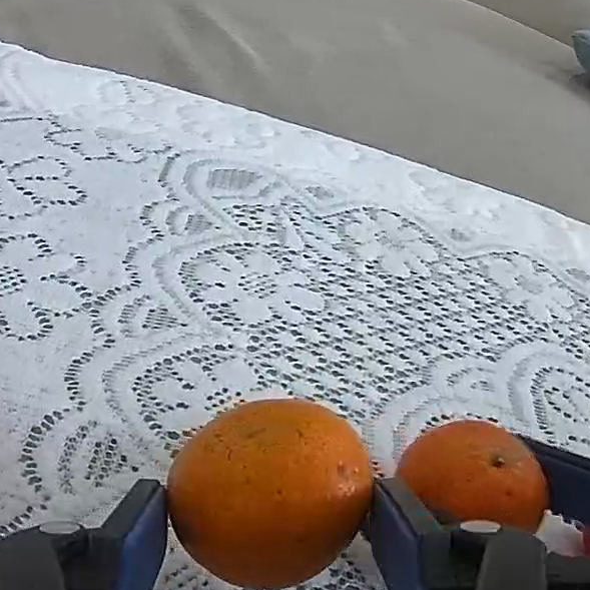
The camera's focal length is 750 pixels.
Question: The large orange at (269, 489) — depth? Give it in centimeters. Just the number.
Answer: 14.1

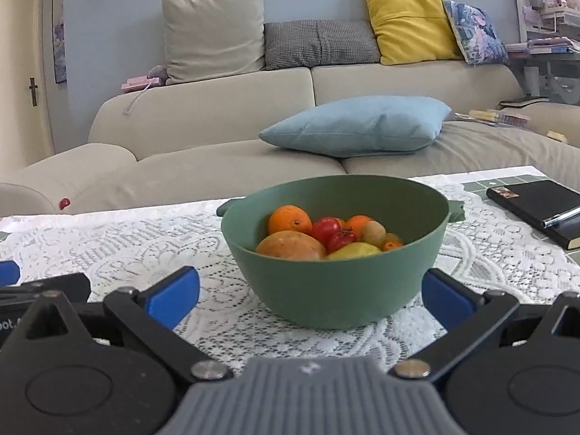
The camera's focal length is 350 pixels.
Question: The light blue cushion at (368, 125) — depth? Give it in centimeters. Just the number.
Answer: 79.7

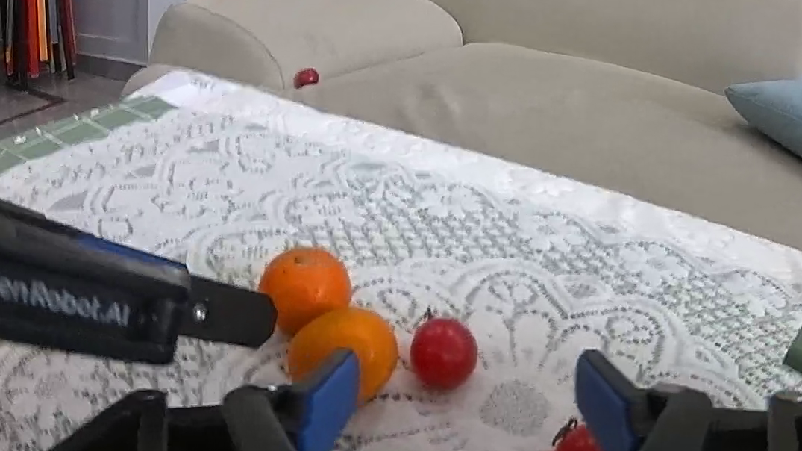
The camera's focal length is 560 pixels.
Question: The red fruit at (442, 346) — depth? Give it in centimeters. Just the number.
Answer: 23.4

